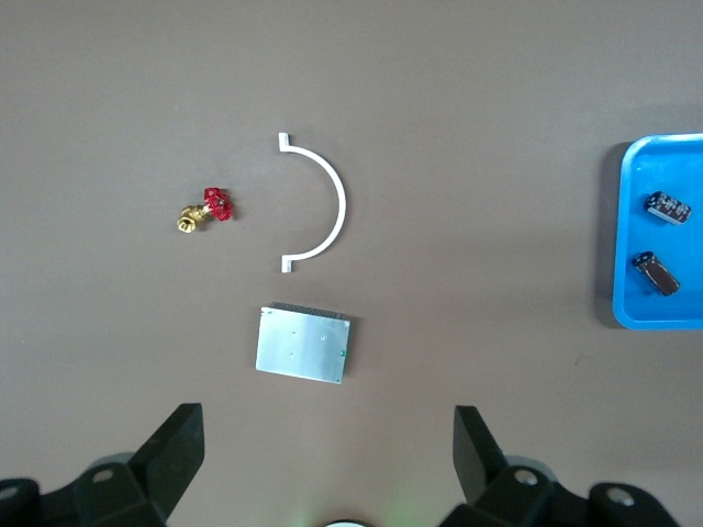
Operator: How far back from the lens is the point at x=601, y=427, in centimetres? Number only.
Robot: 65
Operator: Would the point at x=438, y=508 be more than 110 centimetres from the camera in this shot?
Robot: No
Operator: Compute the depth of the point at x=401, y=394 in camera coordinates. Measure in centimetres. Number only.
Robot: 66
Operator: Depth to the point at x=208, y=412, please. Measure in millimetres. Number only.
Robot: 690
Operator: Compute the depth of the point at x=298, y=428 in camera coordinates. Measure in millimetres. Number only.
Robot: 683
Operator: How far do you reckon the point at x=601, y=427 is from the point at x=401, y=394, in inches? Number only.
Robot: 12
